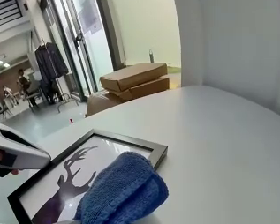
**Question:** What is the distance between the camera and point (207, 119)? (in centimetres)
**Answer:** 29.2 cm

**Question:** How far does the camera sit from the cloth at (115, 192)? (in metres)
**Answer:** 0.083 m

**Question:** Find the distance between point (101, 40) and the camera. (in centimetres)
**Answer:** 149.0 cm

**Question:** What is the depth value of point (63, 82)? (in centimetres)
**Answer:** 299.8 cm

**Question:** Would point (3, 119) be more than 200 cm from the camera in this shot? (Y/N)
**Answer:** Y

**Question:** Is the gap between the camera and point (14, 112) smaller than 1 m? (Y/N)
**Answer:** N

